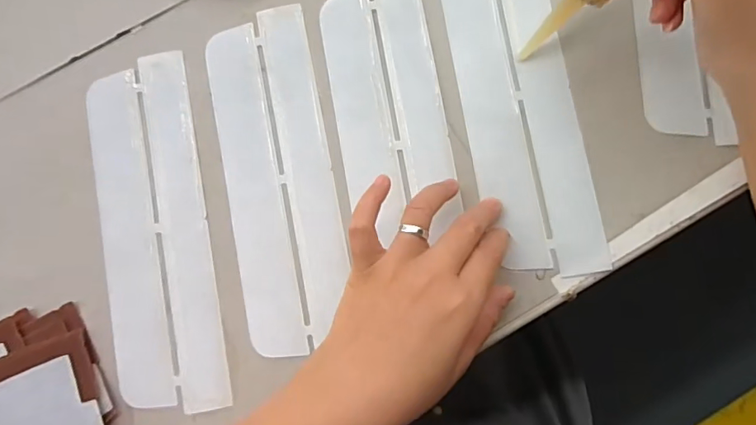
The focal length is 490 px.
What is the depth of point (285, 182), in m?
0.312
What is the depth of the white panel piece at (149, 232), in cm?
31.6
